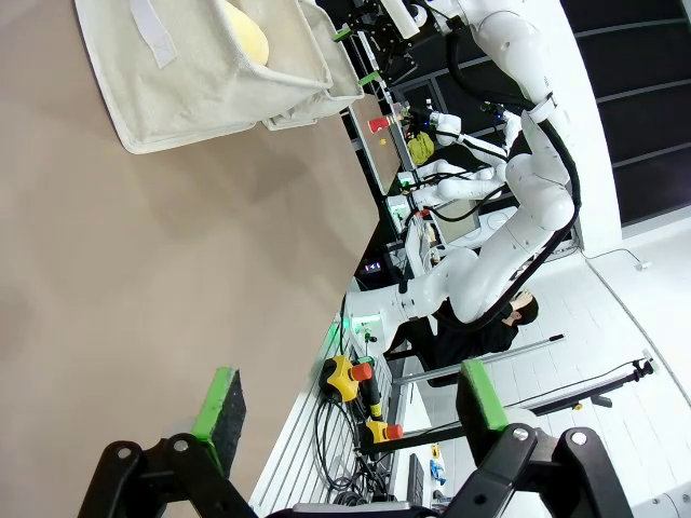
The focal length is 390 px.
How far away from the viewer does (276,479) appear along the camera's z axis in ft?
1.873

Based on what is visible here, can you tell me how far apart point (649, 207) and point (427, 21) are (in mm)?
4978

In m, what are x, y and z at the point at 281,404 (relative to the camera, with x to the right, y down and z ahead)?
(-0.070, 0.154, 0.410)

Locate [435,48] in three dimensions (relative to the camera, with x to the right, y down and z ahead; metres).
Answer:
(1.109, -2.648, 4.175)

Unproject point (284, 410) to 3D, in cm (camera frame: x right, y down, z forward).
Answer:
(-6.7, 16.2, 41.2)

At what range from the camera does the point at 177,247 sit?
12.98 inches

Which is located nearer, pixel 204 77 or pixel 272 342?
pixel 204 77

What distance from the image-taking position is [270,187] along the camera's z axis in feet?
1.779

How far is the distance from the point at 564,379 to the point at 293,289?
9.680 feet

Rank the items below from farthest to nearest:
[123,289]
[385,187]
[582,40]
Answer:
[582,40] > [385,187] > [123,289]

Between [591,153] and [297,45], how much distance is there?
4.565 metres

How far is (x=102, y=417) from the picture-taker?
207mm

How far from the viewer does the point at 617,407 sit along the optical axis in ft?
6.975

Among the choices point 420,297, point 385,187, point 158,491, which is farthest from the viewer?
point 385,187

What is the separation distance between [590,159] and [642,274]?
4.878 ft

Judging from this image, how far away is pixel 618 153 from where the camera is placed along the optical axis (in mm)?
3730

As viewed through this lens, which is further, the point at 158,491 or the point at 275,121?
the point at 275,121

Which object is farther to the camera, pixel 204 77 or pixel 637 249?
pixel 637 249

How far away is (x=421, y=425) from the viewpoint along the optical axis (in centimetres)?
133.6

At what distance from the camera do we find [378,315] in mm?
1059

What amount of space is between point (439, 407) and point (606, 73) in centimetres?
407.8

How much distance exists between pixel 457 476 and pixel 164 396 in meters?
2.473

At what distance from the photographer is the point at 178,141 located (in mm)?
358
